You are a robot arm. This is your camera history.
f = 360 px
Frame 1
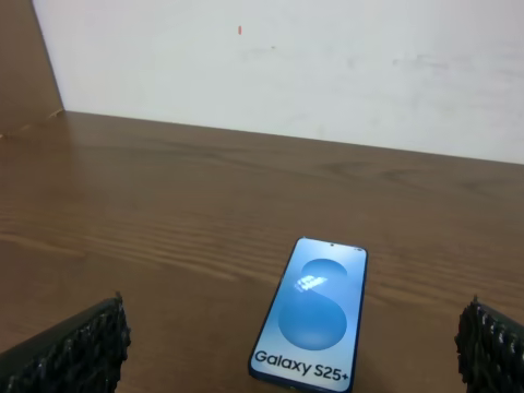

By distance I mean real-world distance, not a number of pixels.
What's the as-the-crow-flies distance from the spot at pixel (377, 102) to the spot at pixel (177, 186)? Approx. 33.2 cm.
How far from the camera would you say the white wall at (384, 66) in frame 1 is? Approx. 52.3 cm.
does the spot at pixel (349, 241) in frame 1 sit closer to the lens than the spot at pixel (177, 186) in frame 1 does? Yes.
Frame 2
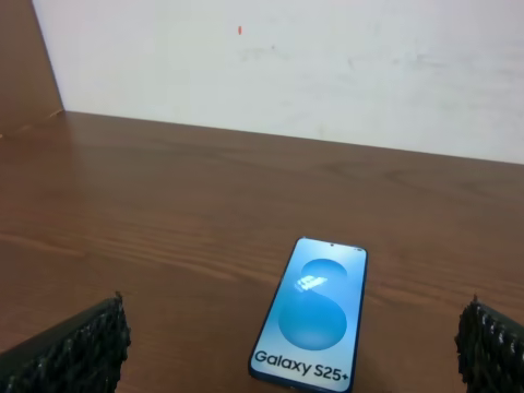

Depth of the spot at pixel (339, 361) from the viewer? Approx. 25.3 cm.
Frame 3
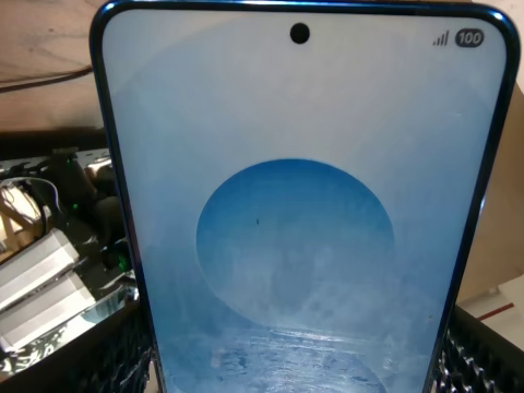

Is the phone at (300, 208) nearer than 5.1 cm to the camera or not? No.
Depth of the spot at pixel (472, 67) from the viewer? Approx. 5.8 cm.
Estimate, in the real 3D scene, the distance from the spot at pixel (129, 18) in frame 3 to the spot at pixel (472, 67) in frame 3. Approx. 6.0 cm.
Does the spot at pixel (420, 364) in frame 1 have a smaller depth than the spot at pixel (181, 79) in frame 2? Yes.
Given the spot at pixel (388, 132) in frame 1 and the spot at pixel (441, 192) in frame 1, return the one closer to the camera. The spot at pixel (441, 192) in frame 1.
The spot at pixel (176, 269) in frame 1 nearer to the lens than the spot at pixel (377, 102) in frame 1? Yes.
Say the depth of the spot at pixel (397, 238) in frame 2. Approx. 38.3 cm.
